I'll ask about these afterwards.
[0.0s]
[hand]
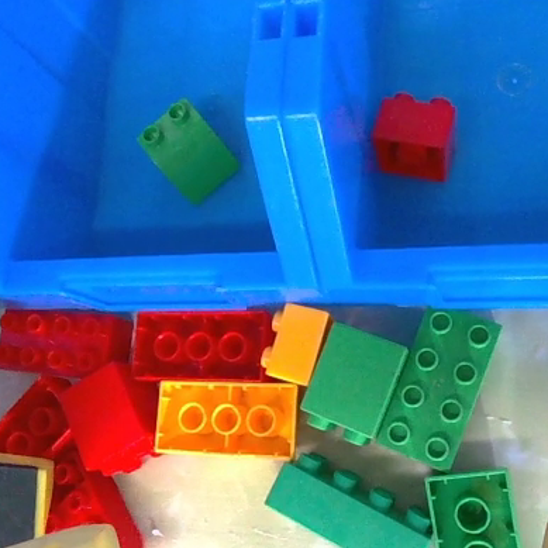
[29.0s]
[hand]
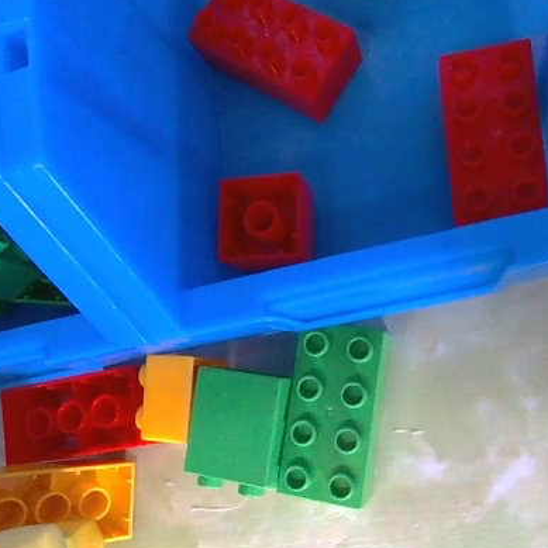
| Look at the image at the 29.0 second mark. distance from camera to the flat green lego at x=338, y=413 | 0.196 meters |
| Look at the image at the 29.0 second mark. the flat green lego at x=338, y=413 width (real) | 0.033 meters |
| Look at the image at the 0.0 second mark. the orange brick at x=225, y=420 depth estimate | 0.240 meters |
